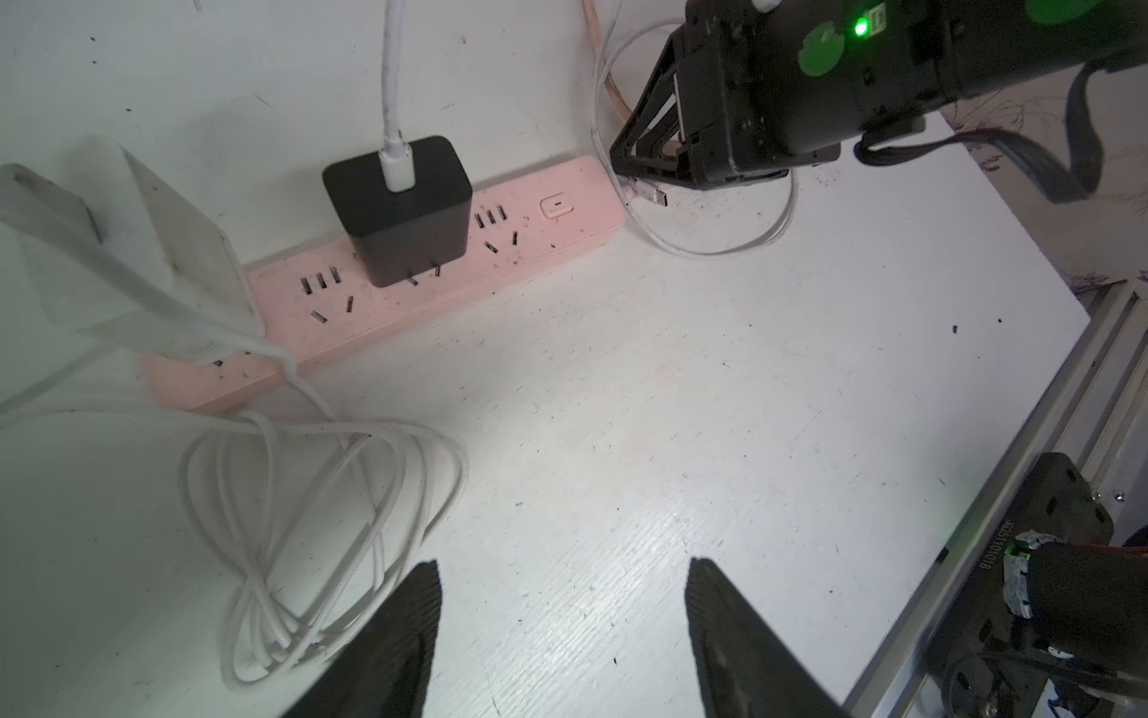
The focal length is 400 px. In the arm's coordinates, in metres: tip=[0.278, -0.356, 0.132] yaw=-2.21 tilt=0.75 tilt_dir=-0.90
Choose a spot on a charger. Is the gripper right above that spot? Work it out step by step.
Charger: pixel (402, 207)
Where the gripper would land: (513, 518)
Error right in the image ~ -0.053 m
Error up in the image ~ 0.111 m
Image right, in the arm's axes = (cos(yaw), sin(yaw)) = (cos(-2.21), sin(-2.21)) = (-0.597, -0.803)
Image up, in the arm's axes = (-sin(yaw), cos(yaw)) = (0.803, -0.597)
Move = error right * image right + error up * image up = -0.053 * (-0.597, -0.803) + 0.111 * (0.803, -0.597) = (0.121, -0.024) m
New position = tip + move = (0.278, -0.356) + (0.121, -0.024) = (0.399, -0.380) m
Length of the move = sqrt(0.121**2 + (-0.024)**2) = 0.123 m
Lined up (within 0.02 m)? 0.123 >= 0.02, so no
